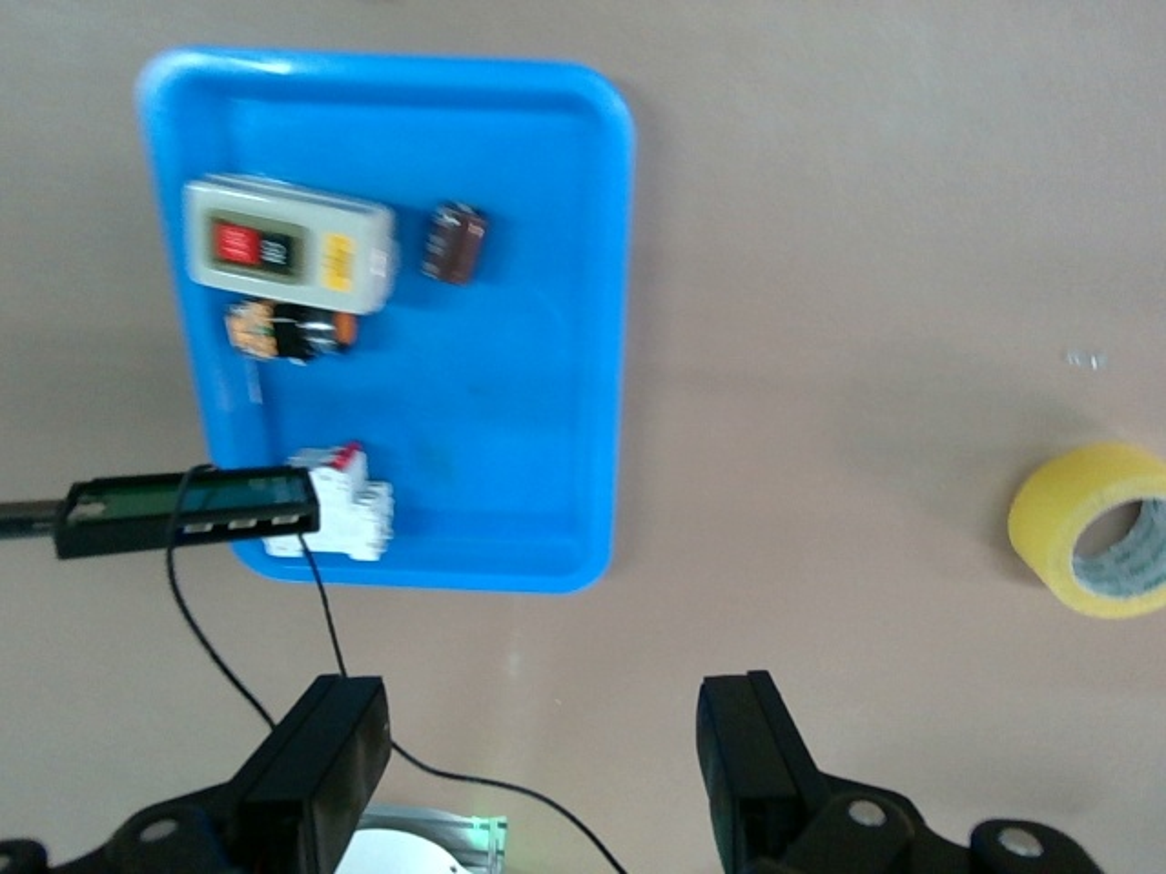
### Is the width of the blue tray at (476, 390) shorter than 11 centimeters? Return JSON.
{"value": false}

### What displacement of the blue tray at (476, 390), in camera-frame left/right, up/down and forward/back, would make it coincide with the tape at (1119, 583)? Answer in cm. A rough figure will do. Count left and down and forward as positive. Return JSON.
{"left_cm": -44, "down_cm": 13, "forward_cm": 2}

